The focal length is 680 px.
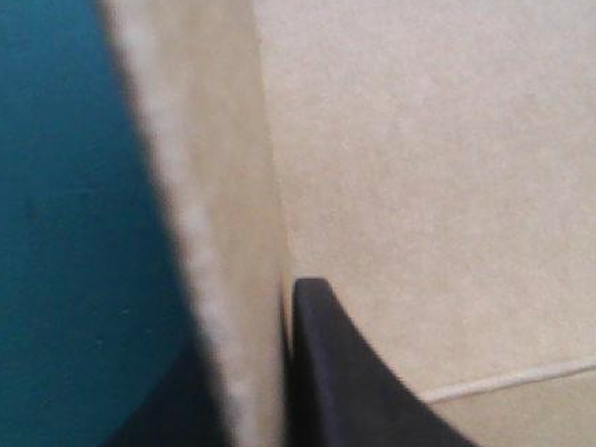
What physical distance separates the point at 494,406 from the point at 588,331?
0.134 ft

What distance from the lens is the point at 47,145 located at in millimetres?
216

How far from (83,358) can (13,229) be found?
4.9 cm

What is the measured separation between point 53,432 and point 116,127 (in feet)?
0.35

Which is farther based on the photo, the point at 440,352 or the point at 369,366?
the point at 440,352

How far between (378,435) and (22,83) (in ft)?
0.59

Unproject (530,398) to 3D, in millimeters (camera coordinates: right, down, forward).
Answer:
(79, 59, 246)

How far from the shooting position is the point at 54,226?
0.22 meters

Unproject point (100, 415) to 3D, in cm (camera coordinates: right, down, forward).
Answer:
(-6.7, 6.5, 23.9)

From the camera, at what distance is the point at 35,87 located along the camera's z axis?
0.692 feet

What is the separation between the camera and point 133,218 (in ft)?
0.73

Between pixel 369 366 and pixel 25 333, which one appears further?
pixel 25 333

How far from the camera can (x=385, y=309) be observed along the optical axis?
0.769ft

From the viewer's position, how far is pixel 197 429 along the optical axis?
0.08m

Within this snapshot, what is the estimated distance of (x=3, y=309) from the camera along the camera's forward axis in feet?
0.75

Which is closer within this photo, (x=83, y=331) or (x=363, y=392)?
(x=363, y=392)

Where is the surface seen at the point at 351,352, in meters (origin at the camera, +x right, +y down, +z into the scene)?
(0.007, 0.017, 0.093)

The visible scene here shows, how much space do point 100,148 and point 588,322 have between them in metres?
0.17

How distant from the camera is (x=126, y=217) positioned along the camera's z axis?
0.22 metres

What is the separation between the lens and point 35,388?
0.772ft
